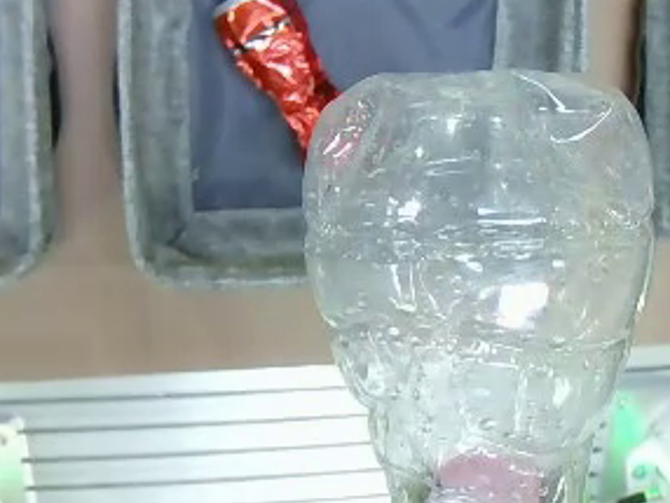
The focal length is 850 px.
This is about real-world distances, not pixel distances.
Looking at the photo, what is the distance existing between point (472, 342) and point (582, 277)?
16mm

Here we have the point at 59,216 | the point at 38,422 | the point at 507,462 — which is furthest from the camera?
the point at 38,422

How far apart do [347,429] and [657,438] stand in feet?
1.062

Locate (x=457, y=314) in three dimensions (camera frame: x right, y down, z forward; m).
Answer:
(0.015, 0.008, 0.103)

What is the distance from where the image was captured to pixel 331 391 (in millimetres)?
793

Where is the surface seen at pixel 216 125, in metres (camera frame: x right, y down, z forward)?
(-0.080, -0.085, 0.563)

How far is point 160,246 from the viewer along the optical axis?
1.794ft

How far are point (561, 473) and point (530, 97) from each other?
0.167 ft

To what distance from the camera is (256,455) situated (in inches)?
31.25

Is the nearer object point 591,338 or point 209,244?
point 591,338

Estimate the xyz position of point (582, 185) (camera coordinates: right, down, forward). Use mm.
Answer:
(32, -9, 106)

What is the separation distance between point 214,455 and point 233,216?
0.301 m

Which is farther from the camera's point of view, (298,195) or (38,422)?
(38,422)

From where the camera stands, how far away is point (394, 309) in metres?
0.106

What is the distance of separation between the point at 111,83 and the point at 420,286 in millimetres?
491

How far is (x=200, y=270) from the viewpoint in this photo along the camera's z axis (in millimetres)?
528

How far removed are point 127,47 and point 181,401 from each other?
1.282 ft

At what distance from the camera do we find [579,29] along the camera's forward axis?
1.681ft

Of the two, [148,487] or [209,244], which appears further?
[148,487]

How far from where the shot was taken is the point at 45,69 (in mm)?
491

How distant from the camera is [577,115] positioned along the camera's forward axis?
4.40 inches

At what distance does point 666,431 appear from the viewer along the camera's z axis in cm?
81.8

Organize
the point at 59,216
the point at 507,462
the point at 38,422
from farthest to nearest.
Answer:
the point at 38,422, the point at 59,216, the point at 507,462
